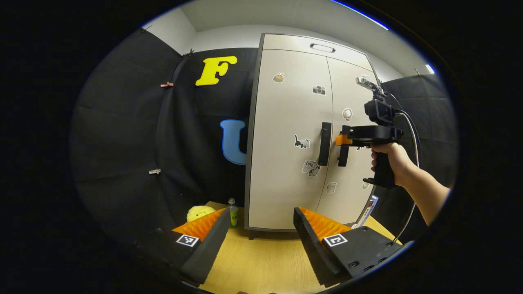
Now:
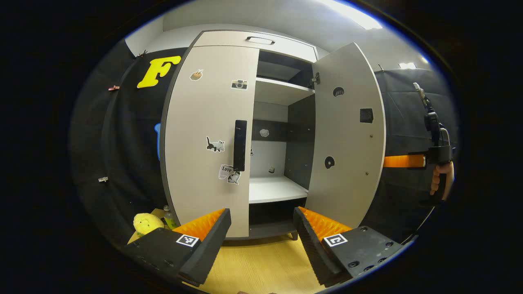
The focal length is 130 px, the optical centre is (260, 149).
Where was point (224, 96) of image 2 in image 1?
[308, 100]
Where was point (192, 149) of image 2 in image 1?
[280, 145]
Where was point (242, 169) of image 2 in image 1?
[325, 164]
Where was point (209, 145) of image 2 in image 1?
[296, 142]
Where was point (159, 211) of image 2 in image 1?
[214, 204]
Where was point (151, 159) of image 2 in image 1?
[215, 154]
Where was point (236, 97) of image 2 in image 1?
[318, 101]
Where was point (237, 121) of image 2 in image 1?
[323, 123]
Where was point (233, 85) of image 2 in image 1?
[313, 90]
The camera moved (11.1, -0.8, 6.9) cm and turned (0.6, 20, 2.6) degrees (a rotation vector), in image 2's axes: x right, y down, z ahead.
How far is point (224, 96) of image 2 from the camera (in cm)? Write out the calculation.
In image 1: (308, 100)
Lens distortion: too large to triangulate
Estimated depth ≈ 33.9 cm
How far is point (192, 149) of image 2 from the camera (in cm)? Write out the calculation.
In image 1: (280, 145)
Lens distortion: too large to triangulate
Estimated depth ≈ 33.0 cm
